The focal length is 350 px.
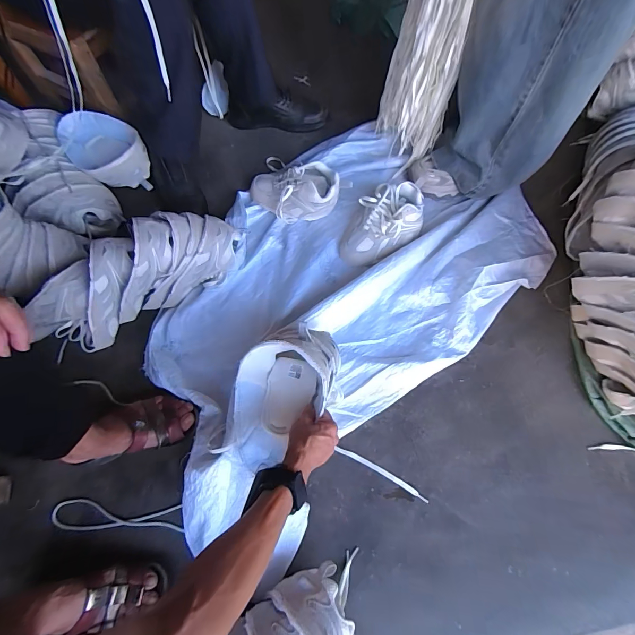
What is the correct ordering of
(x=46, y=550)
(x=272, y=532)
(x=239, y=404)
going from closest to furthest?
(x=272, y=532) < (x=239, y=404) < (x=46, y=550)

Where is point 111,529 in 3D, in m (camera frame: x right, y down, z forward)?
(-0.365, 0.374, 0.616)

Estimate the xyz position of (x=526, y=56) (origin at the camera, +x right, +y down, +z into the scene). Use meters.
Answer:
(0.343, -0.429, 0.572)

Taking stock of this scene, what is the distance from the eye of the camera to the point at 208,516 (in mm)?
583

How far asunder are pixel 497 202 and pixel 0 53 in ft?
4.262

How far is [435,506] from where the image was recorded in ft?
2.100

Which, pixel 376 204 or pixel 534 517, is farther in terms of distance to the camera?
pixel 376 204

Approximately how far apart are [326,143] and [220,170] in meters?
0.313

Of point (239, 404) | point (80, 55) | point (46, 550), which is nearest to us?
point (239, 404)

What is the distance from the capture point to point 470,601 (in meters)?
0.587

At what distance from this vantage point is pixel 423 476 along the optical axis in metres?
0.659

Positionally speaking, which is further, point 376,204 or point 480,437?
point 376,204

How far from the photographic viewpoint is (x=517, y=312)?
77.7 centimetres

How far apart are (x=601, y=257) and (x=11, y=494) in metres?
1.152

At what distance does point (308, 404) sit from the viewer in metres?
0.575

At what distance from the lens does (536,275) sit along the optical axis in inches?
31.87

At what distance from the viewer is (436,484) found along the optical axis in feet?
2.143

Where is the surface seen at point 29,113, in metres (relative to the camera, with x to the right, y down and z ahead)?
(-0.731, -0.518, 0.887)

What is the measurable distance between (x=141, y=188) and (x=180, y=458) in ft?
2.138

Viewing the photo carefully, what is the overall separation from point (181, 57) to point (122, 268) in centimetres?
42.6

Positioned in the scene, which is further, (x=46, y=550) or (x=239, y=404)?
(x=46, y=550)

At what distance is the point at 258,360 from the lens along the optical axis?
0.606m

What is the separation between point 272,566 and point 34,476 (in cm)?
46.5
